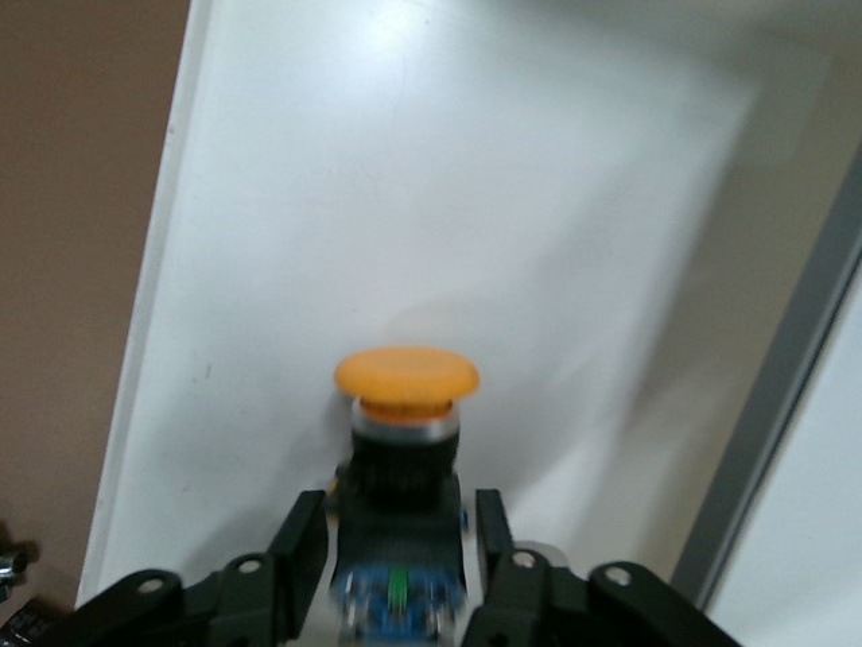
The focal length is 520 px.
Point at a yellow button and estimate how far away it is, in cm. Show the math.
Position in the image: (399, 380)
Opposite edges: (337, 382), (478, 382)
Span in pixels = 478 − 337 = 141 px
Actual span ≈ 4.0 cm
Depth = focal length × actual span / span in pixels = 520 × 4.0 / 141 = 14.8 cm
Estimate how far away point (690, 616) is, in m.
0.095
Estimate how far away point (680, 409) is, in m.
0.179
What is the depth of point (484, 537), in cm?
13.1
